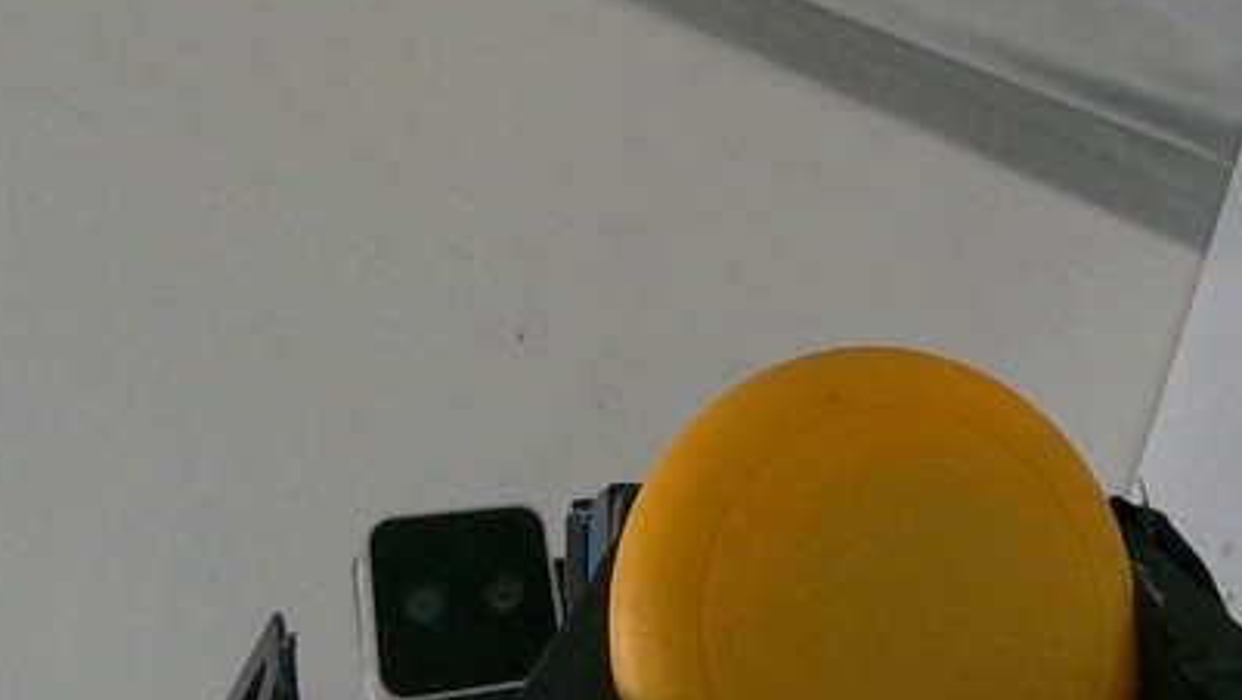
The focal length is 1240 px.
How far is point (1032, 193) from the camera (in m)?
0.866
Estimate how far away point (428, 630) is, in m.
0.249
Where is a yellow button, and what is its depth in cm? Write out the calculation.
Location: (878, 599)
Endpoints: (614, 638), (1132, 638)
Size in pixels = 1132 - 614 = 518 px
Physical size ≈ 3.5 cm
Depth = focal length × physical size / size in pixels = 1240 × 3.5 / 518 = 8.4 cm
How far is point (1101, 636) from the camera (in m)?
0.082
